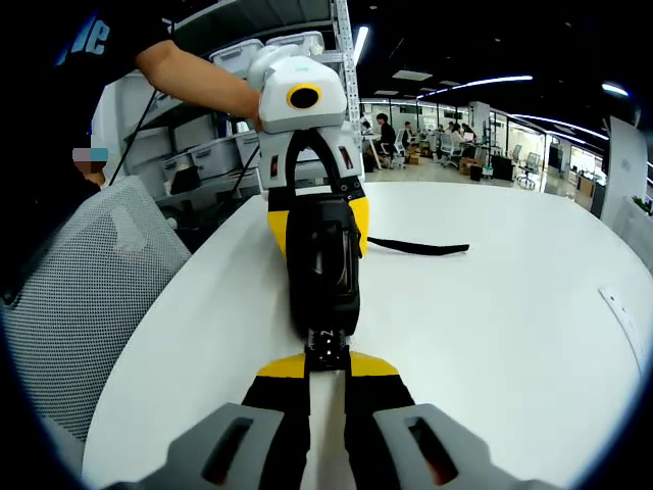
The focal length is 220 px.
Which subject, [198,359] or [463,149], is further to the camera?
[463,149]

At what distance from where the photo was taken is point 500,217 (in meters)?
0.290

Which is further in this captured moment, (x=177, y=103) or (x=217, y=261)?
(x=177, y=103)

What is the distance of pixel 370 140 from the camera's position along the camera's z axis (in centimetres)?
372.7

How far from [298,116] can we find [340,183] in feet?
0.222

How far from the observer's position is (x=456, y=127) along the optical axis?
386.8 cm

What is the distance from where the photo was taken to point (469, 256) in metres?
0.209

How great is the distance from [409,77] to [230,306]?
19.924 ft

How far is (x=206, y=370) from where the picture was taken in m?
0.123

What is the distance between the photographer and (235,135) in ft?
3.391

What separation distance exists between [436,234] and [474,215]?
12.0 cm

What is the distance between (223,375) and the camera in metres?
0.121

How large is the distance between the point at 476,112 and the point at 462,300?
654.3 cm

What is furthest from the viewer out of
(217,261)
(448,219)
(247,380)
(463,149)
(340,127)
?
(463,149)

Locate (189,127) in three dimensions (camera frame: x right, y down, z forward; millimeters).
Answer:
(-1387, -1237, 1524)

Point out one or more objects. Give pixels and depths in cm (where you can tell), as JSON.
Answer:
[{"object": "small hook", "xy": [323, 349], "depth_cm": 11.8}, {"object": "tape measure", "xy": [323, 260], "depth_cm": 12.3}, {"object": "desk", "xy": [490, 306], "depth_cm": 14.5}, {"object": "chair", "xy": [92, 295]}, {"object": "strap", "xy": [417, 248], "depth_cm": 22.4}]

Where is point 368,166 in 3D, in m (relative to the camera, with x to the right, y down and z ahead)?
(0.755, -1.662, 3.912)

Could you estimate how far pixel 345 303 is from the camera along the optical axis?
4.97 inches
